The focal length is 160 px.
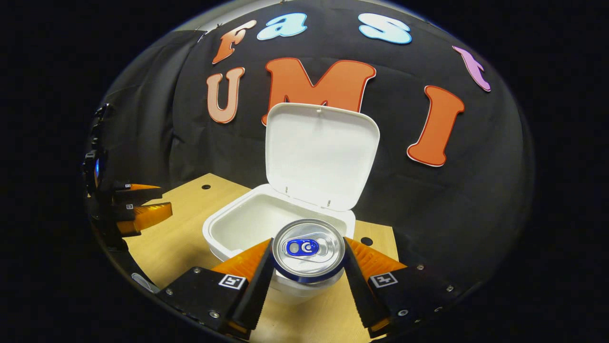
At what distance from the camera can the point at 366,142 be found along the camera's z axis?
19.4 centimetres

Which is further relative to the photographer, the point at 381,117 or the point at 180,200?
the point at 180,200

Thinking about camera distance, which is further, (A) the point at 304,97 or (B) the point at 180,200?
(B) the point at 180,200

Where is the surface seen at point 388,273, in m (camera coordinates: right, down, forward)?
(0.050, 0.067, 0.063)

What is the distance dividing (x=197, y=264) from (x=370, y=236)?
2.077 ft

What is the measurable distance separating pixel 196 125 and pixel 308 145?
2.311 feet

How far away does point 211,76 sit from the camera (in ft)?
1.48

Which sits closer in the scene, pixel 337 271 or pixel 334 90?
pixel 337 271

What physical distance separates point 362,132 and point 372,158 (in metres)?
0.04

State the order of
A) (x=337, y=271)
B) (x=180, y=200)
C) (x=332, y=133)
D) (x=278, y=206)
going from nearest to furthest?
(x=337, y=271)
(x=332, y=133)
(x=278, y=206)
(x=180, y=200)

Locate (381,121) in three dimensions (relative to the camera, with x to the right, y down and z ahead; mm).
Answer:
(206, -167, 354)

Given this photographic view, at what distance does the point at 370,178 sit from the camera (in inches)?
17.92

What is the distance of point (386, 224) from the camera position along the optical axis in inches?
20.58

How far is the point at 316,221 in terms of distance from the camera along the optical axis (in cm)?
13.2

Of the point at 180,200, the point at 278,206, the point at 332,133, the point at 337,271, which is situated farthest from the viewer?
the point at 180,200

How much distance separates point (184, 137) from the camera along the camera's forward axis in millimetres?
576

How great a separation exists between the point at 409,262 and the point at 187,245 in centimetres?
95.5

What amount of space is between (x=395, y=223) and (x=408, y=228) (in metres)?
0.08

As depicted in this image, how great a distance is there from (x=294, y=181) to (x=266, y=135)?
0.10 meters

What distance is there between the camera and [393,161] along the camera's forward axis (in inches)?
15.68

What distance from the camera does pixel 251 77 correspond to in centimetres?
40.7

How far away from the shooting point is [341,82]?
0.33m

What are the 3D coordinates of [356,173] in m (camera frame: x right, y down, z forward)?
(0.077, -0.003, 0.223)
